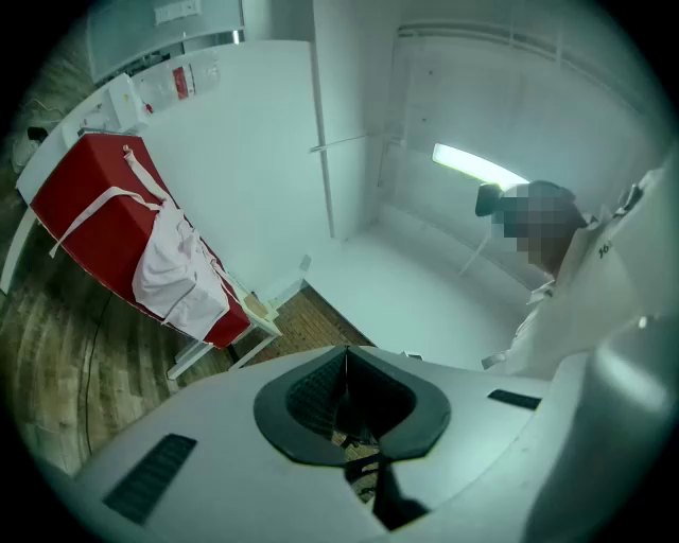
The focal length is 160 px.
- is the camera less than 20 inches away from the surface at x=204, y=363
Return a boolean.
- False
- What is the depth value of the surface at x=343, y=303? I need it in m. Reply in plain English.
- In camera coordinates, the surface at x=343, y=303 has a depth of 1.886 metres.
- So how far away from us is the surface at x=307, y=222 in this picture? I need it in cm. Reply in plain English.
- In this image, the depth of the surface at x=307, y=222 is roughly 182.3 centimetres.
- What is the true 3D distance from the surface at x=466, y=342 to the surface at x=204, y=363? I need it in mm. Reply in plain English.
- Straight-line distance, the surface at x=466, y=342 to the surface at x=204, y=363: 2824 millimetres.
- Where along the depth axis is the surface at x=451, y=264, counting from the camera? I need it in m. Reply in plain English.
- The z-distance from the camera to the surface at x=451, y=264 is 2.132 metres.
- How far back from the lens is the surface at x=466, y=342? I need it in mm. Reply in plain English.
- The camera sees the surface at x=466, y=342 at a depth of 1484 millimetres.
